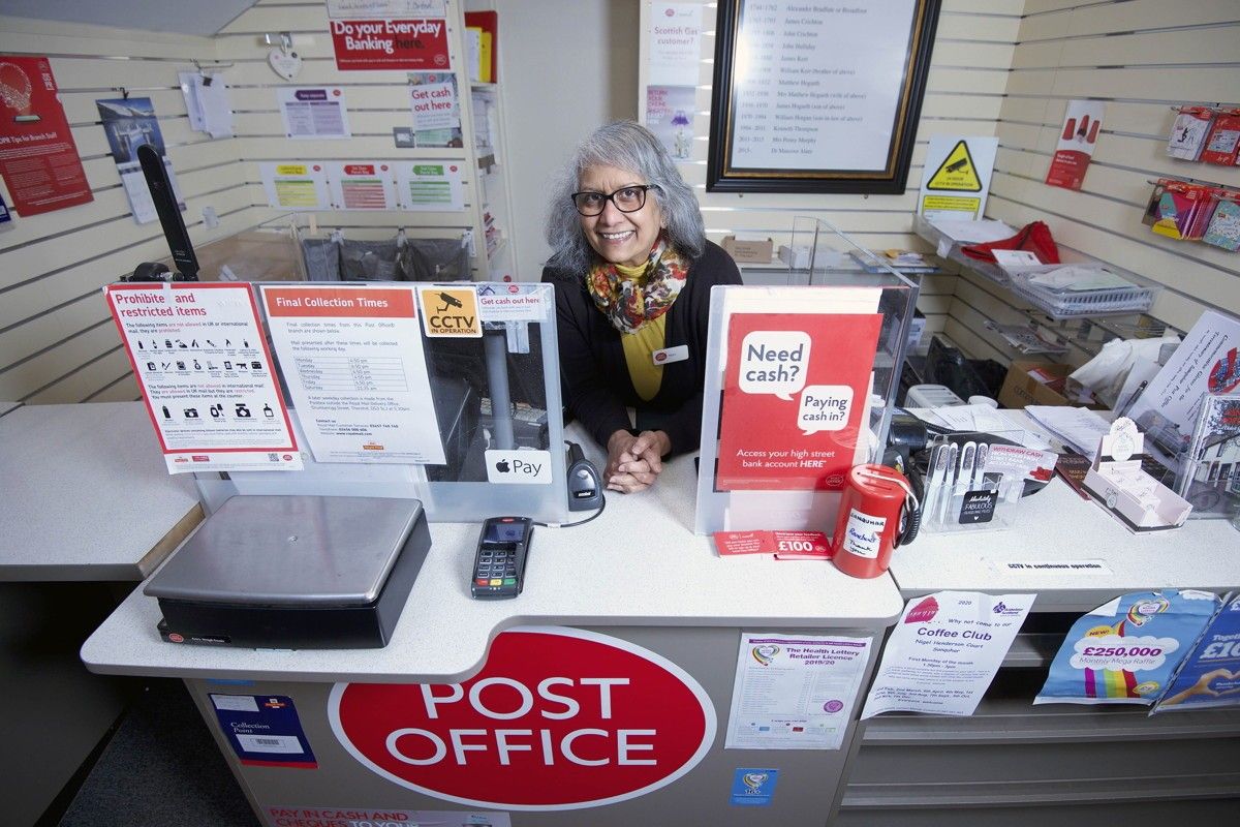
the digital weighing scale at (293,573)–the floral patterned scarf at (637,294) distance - 30.8 in
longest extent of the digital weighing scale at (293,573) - 14.5 in
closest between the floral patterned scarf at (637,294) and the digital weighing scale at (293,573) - The digital weighing scale
